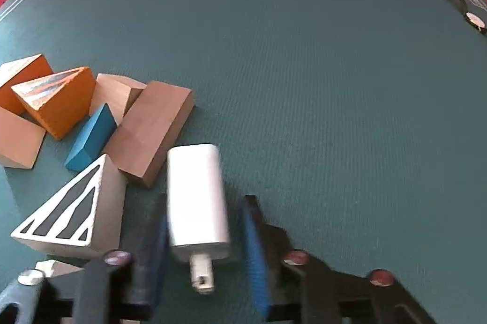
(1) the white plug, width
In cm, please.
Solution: 2.1
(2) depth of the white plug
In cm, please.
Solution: 10.2
